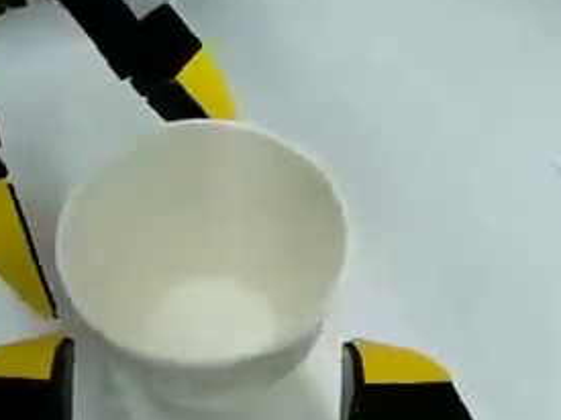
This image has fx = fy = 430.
Question: Depth estimate for the spot at pixel 394,321, please. I need it in m.
Answer: about 0.223 m

Question: Am I right that the spot at pixel 268,115 is closer to the camera than the spot at pixel 321,402, or not? True or false?
Answer: false

Question: I wonder if the spot at pixel 496,5 is further away from the camera than the spot at pixel 345,7. True or false?
Answer: true

Question: Which is the far one, the spot at pixel 451,31 or the spot at pixel 123,153?
Answer: the spot at pixel 451,31

